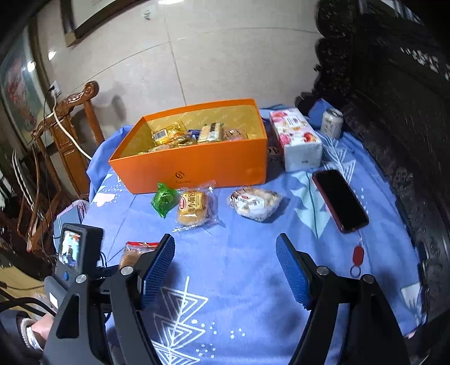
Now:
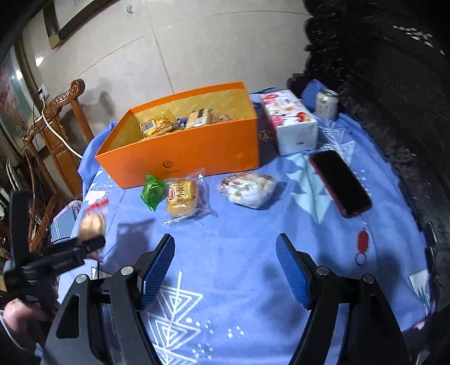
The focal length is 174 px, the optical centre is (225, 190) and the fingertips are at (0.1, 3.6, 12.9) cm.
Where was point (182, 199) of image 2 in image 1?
[193, 209]
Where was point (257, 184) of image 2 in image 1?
[264, 199]
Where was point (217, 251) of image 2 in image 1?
[223, 259]
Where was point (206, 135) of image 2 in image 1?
[218, 150]
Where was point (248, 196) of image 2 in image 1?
[255, 210]
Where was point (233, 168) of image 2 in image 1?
[241, 182]
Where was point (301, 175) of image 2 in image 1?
[304, 192]
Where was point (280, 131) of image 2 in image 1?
[287, 150]
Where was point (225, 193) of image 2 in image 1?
[233, 206]
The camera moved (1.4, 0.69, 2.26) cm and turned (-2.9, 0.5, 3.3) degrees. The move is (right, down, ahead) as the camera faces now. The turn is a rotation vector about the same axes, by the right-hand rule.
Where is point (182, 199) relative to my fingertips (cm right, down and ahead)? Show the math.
Same point in image 1: (193, 209)
Lens distortion: too large to triangulate
Depth ≈ 28.6 cm
Right of the camera ≈ -7.2 cm
Down from the camera ≈ 1.4 cm
From the fingertips = (right, down, depth) - fingertips = (-7.2, 1.4, 28.6) - (0.1, 3.6, 12.9) = (-7.3, -2.2, 15.7) cm
Would the fingertips close on that exact spot? no
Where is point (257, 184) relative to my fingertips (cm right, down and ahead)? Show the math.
Same point in image 1: (264, 199)
Lens distortion: small
Without the rotation = (264, 199) rotated by (2.9, -0.5, -3.3) degrees = (263, 188)
Parallax in x = 263 - 257 = 6 px, too small to triangulate
Depth ≈ 26.1 cm
Right of the camera = (x - centre x) · depth / focal length = (257 - 225) · 26.1 / 174 = 4.8 cm
Down from the camera = (y - centre y) · depth / focal length = (184 - 190) · 26.1 / 174 = -0.9 cm
From the fingertips = (right, down, depth) - fingertips = (4.8, -0.9, 26.1) - (0.1, 3.6, 12.9) = (4.7, -4.5, 13.2) cm
Would the fingertips close on that exact spot? no
